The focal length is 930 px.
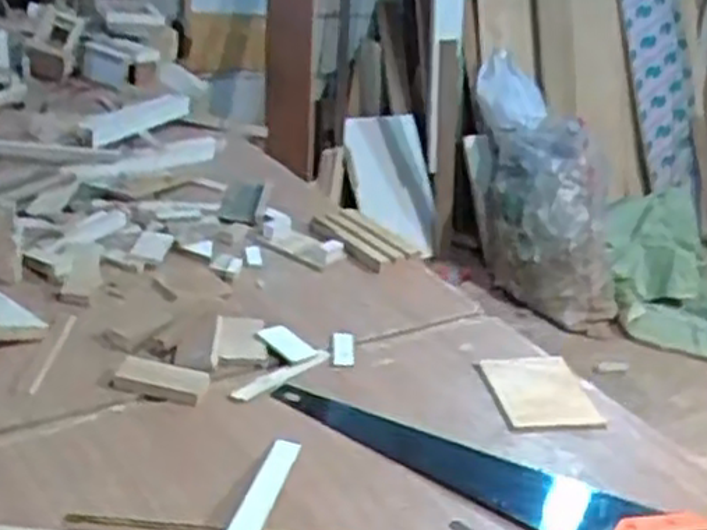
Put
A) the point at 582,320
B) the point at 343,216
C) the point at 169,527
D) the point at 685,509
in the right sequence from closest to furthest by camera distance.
the point at 169,527, the point at 685,509, the point at 343,216, the point at 582,320

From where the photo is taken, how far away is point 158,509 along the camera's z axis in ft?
2.81

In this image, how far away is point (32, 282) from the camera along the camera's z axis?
1197 mm

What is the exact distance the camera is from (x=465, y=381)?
107.7cm

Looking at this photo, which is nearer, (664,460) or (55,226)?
(664,460)

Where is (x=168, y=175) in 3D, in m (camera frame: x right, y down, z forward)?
(-0.305, -0.148, 1.542)

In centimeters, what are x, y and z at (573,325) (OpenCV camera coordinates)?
(68.3, 18.8, 284.4)

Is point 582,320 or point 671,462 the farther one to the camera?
point 582,320

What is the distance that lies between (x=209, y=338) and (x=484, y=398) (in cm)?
32.0

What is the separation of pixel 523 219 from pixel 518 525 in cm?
214.3

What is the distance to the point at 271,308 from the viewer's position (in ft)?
4.01

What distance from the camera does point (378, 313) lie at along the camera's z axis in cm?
123.8

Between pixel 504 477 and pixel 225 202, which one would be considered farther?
pixel 225 202

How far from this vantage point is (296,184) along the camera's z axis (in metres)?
1.60

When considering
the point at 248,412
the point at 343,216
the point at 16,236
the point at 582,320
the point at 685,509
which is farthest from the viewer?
the point at 582,320

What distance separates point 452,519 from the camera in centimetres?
87.3

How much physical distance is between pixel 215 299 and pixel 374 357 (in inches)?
9.34

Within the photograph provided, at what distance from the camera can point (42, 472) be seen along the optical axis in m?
0.85

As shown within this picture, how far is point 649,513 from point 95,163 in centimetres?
107.5

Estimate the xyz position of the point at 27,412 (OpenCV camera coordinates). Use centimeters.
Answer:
(-33.0, 14.9, 94.4)

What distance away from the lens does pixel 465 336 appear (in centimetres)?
116.7

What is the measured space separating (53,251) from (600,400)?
29.12 inches

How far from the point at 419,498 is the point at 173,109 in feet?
3.98
